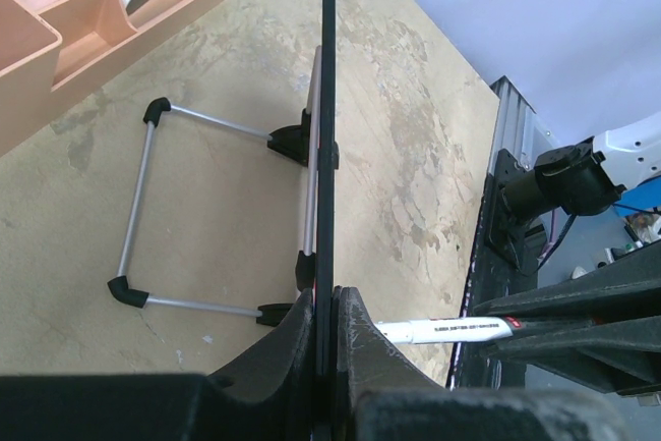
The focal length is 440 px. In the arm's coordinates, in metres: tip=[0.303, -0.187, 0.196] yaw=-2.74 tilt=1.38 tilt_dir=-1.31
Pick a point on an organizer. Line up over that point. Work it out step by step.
Organizer: pixel (47, 52)
Going straight down, the gripper lands at: (171, 376)
Gap right in the image ~ -0.115 m
Gap up in the image ~ 0.129 m
Image right, in the arm's axes = (cos(yaw), sin(yaw)) = (cos(-2.74), sin(-2.74)) = (-0.920, -0.391)
Image up, in the arm's axes = (-sin(yaw), cos(yaw)) = (0.391, -0.920)
Move = gap right * image right + gap up * image up = -0.115 * (-0.920, -0.391) + 0.129 * (0.391, -0.920) = (0.156, -0.074) m
New position = tip + move = (0.303, -0.187) + (0.156, -0.074) = (0.459, -0.261) m
Distance to move = sqrt(0.156**2 + (-0.074)**2) = 0.173 m
Already lined up (within 0.02 m)? 0.173 >= 0.02, so no
